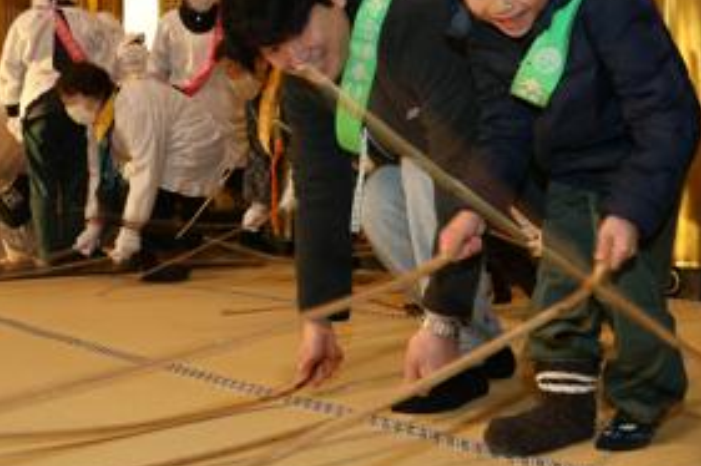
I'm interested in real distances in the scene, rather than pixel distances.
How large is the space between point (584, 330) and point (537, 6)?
0.45 meters

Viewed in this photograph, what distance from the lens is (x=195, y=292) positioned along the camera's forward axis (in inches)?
132

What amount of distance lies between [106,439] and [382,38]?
691mm

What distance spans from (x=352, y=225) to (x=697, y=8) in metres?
1.75

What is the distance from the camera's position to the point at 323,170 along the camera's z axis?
5.76 ft

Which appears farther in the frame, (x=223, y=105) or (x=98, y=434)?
(x=223, y=105)

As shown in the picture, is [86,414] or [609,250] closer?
[609,250]

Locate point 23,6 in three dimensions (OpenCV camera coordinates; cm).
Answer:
(-193, -135, 641)

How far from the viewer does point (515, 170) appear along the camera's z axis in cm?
146

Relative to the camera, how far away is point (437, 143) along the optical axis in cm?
156

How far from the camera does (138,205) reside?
152 inches

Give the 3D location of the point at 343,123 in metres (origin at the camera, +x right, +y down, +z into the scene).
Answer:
(-0.01, -0.17, 1.66)

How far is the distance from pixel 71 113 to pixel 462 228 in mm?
2911

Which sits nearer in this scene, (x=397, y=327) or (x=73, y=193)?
(x=397, y=327)

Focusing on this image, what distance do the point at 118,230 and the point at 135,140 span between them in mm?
469

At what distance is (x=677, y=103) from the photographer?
131 cm

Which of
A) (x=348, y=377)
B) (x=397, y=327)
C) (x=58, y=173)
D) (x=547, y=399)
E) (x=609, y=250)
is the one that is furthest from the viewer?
(x=58, y=173)

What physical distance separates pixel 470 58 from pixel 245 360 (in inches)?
33.7

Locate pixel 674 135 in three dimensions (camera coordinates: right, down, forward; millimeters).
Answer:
(400, -120, 1277)

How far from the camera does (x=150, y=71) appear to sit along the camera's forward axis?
410cm

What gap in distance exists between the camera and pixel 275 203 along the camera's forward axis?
3571mm

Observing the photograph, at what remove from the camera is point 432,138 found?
1567mm

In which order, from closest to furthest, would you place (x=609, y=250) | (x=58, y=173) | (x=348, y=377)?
1. (x=609, y=250)
2. (x=348, y=377)
3. (x=58, y=173)
